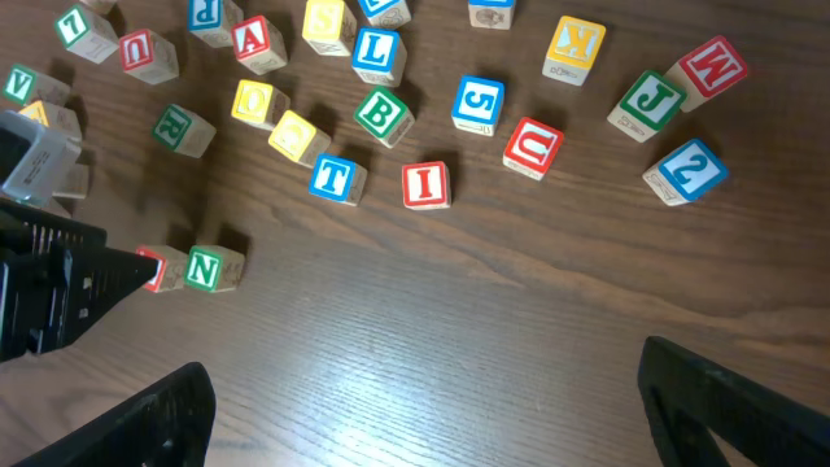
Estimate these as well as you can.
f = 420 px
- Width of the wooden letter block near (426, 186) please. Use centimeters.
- 3.0cm
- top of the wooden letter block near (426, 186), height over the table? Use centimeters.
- 3.1cm
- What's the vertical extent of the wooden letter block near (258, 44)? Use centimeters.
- 3.2cm
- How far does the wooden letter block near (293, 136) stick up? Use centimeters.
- 3.1cm
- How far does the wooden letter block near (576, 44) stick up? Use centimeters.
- 3.1cm
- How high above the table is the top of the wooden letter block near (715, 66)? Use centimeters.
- 3.1cm
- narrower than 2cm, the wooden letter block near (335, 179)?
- no
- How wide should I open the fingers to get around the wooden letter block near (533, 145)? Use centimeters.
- 3.0cm
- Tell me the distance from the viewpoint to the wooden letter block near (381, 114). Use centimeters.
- 29.8cm
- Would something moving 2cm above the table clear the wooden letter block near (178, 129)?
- no
